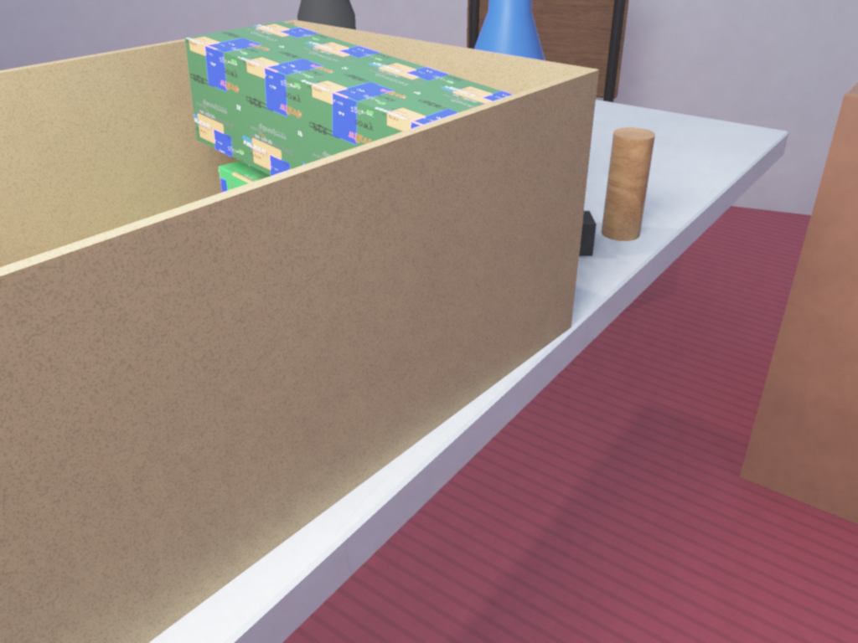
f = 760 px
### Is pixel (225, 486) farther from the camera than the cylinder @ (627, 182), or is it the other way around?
The cylinder @ (627, 182)

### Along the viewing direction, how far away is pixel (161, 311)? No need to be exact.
Roughly 26cm

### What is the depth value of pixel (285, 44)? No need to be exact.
Roughly 47cm

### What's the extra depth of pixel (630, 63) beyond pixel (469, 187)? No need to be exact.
Roughly 224cm

